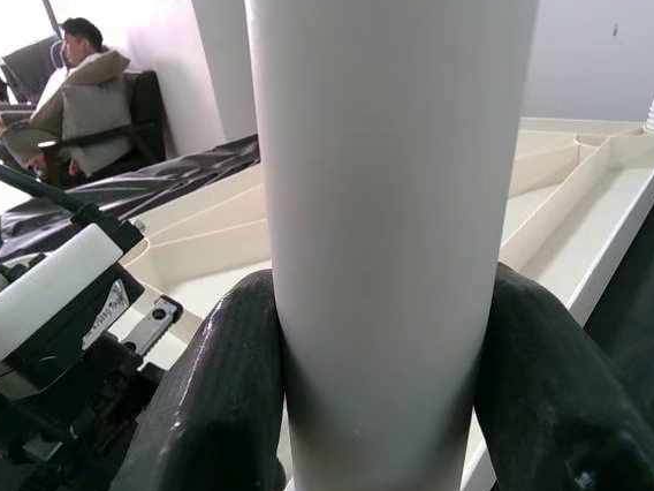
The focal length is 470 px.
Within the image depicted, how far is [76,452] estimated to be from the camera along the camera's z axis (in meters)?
0.170

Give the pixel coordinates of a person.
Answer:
[75,80]

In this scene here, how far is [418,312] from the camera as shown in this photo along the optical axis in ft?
0.209

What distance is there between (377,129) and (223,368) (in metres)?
0.037

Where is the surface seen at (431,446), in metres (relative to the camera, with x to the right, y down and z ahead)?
(0.017, 0.032, 0.075)

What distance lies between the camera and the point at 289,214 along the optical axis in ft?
0.214

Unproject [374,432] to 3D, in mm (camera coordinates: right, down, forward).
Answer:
(7, 29, 72)

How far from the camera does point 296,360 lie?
2.91 inches

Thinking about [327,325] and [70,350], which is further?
[70,350]

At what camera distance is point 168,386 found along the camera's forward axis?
2.48 inches

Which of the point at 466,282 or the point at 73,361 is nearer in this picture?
the point at 466,282

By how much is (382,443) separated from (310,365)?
0.017m

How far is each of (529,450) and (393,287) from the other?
2.8cm

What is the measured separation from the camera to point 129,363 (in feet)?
0.609

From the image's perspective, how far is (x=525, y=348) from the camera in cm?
6.4

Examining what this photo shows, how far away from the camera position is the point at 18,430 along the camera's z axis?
164 millimetres
